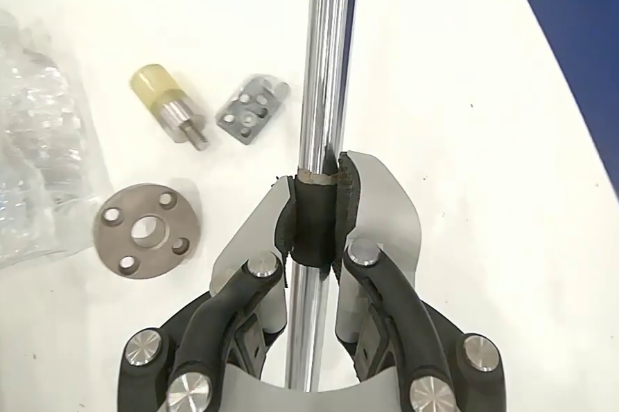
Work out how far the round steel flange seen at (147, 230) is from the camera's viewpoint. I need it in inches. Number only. 7.9
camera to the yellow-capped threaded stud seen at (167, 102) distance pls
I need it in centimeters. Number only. 20.2
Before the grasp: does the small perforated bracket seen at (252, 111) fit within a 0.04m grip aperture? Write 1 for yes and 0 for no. 1
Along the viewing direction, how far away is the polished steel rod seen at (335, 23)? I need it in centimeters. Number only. 10.2
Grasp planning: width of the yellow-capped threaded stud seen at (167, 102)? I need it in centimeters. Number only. 2.4
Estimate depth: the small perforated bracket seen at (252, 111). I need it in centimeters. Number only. 20.4
